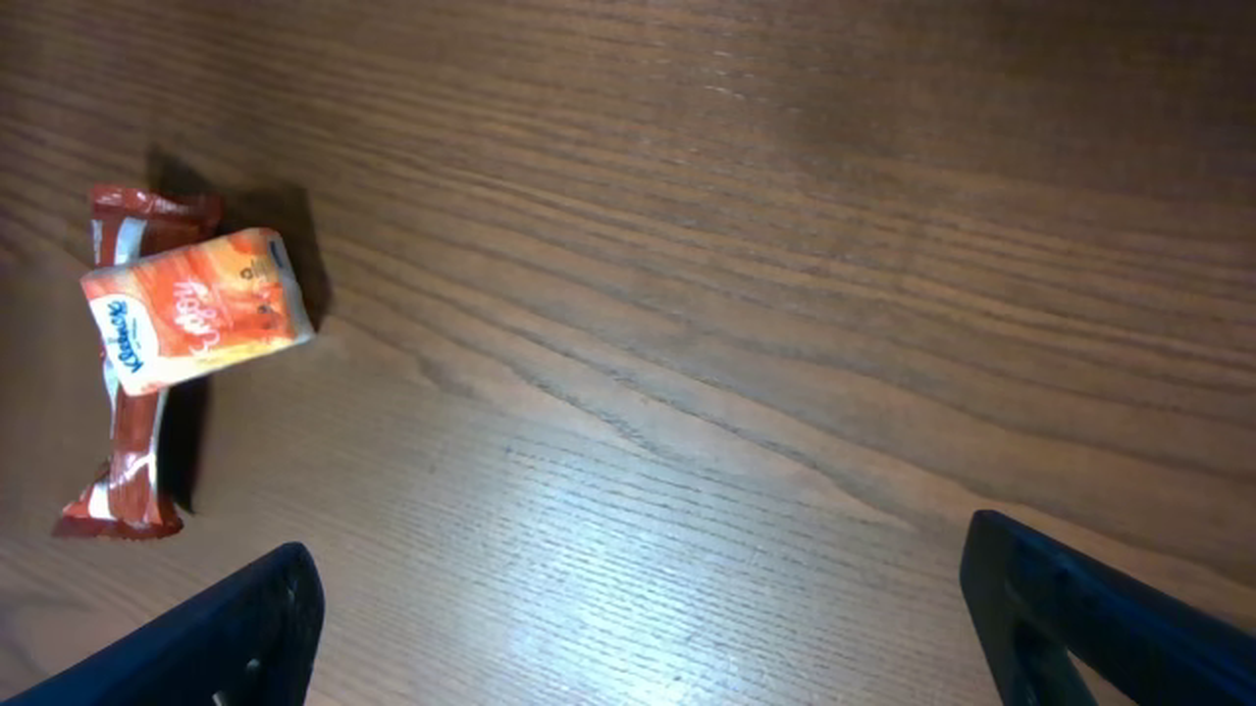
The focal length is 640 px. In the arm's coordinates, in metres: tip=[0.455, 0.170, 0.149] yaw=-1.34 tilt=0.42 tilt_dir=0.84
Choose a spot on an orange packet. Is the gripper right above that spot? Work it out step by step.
Orange packet: at (199, 310)
Going straight down, the gripper lands at: (725, 407)
Error right in the image: about -0.208 m
Error up in the image: about 0.036 m
Image right, in the arm's axes = (cos(yaw), sin(yaw)) = (cos(-1.34), sin(-1.34)) = (0.229, -0.973)
Image up, in the arm's axes = (-sin(yaw), cos(yaw)) = (0.973, 0.229)
Move = error right * image right + error up * image up = -0.208 * (0.229, -0.973) + 0.036 * (0.973, 0.229) = (-0.013, 0.211) m
Target = tip + move = (0.455, 0.170) + (-0.013, 0.211) = (0.442, 0.381) m
Distance to move = sqrt((-0.013)^2 + 0.211^2) = 0.211 m
Lined up (within 0.02 m)? 0.211 >= 0.02, so no
